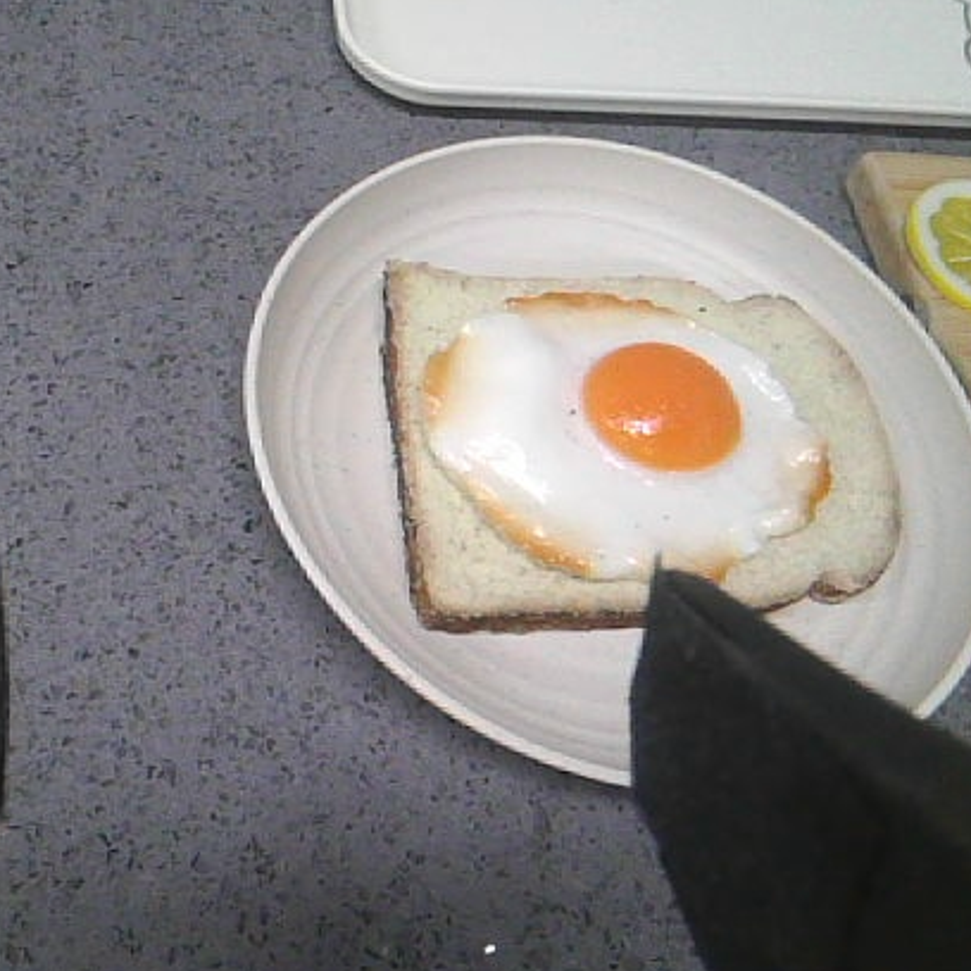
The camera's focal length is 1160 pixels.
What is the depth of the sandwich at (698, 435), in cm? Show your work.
Actual size ~ 13.5 cm
Opposite edges: (396, 447), (884, 429)
Size in the image = sqrt((884 - 396)**2 + (447 - 429)**2) = 488 px
Depth = focal length * actual size / size in the image = 1160 * 13.5 / 488 = 32.1 cm
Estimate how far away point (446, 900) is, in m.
0.256
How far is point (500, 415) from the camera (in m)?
0.299
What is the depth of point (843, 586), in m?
0.296
